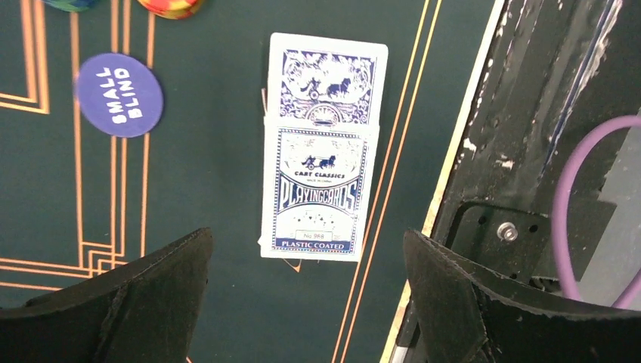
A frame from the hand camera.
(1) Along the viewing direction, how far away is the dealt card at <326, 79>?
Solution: 0.178 meters
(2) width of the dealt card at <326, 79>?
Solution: 0.063 meters
